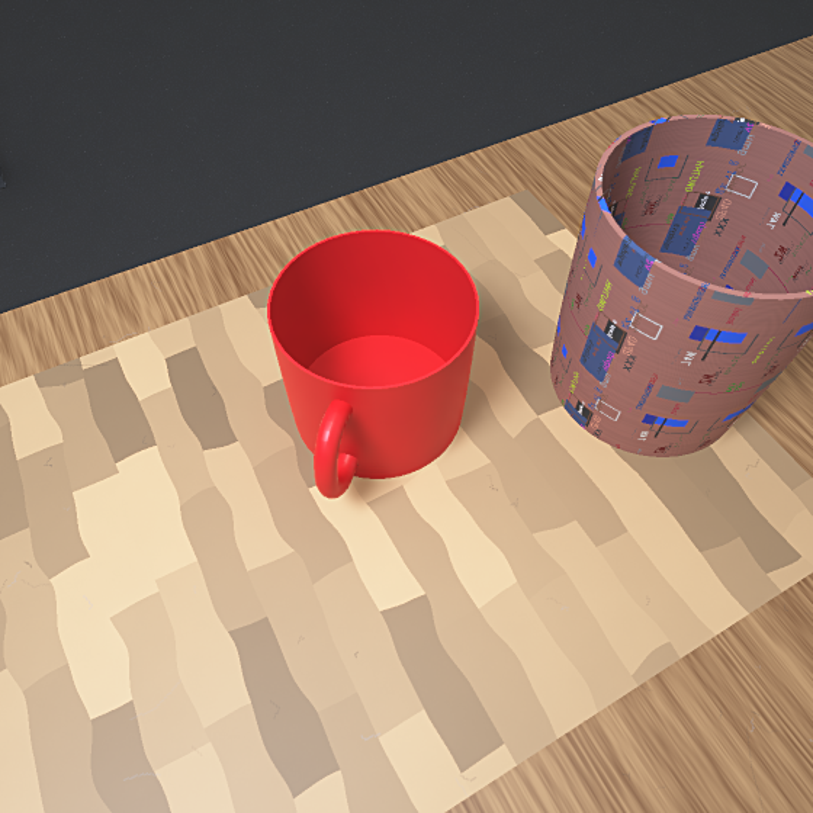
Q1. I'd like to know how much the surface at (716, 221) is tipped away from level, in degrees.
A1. Approximately 88°

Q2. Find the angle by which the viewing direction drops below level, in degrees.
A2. Approximately 57°

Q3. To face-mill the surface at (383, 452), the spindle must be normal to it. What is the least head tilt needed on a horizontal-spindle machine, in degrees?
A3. Approximately 1°

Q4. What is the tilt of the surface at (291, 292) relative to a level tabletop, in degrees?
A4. Approximately 90°

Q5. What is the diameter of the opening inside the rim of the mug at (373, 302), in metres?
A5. Approximately 0.09m

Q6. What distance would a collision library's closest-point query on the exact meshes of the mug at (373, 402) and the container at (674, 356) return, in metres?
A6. Approximately 0.05m

